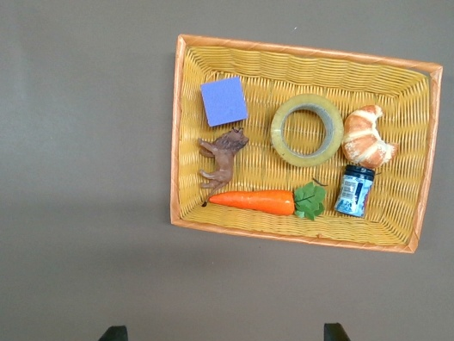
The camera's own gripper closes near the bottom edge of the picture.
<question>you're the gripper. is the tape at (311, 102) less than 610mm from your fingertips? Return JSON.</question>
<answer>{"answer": true}</answer>
